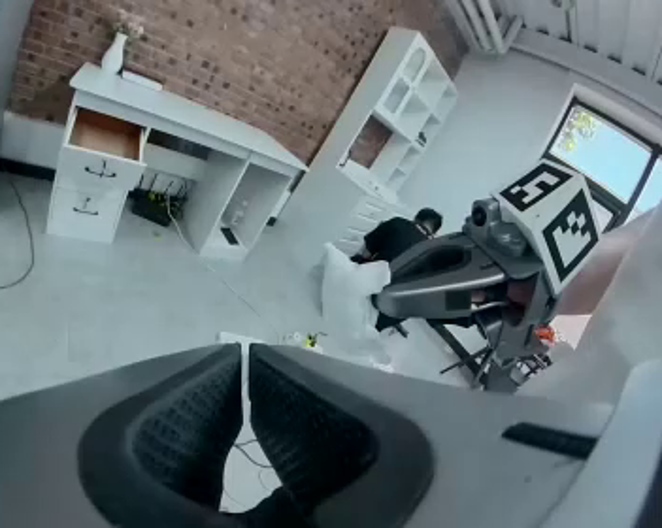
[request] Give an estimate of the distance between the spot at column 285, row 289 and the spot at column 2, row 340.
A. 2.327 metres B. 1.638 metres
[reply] B
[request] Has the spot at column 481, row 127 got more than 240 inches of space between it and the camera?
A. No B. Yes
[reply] A
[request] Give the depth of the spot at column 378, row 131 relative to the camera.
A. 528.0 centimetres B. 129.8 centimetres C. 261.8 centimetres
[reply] C
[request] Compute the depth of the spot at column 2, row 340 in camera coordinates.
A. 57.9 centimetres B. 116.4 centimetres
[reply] A
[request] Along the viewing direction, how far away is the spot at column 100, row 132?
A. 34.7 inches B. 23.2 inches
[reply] A
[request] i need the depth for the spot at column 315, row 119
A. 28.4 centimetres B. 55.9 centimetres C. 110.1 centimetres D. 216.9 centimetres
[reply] D
